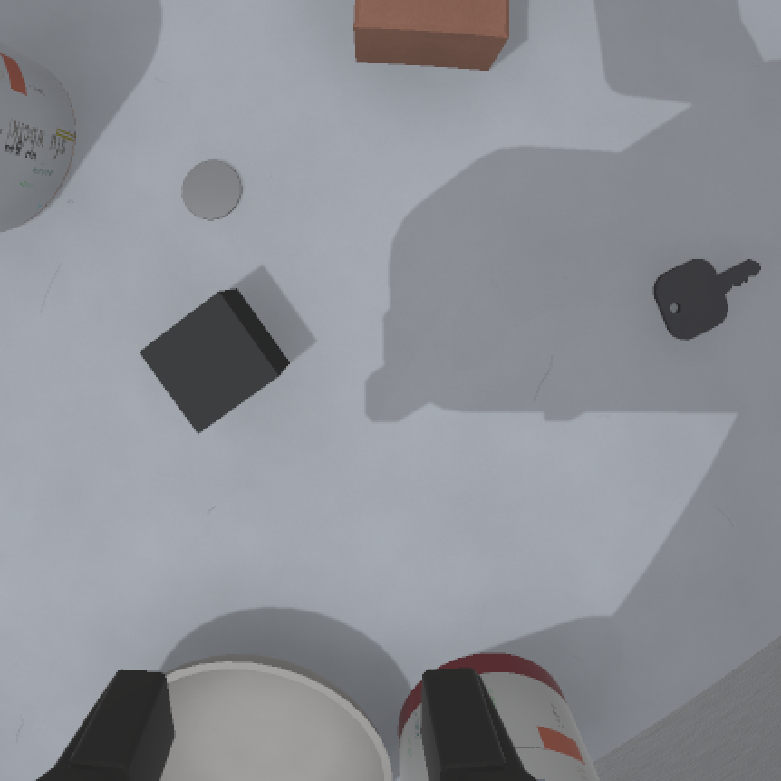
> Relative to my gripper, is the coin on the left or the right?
Left.
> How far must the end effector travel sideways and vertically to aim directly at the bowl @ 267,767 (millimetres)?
Left by 24mm, down by 121mm.
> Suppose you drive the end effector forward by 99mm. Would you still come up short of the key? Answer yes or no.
Yes.
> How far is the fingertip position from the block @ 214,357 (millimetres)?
123mm.
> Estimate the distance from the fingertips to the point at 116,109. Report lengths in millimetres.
207mm.
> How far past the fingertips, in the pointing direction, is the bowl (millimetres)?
138mm.
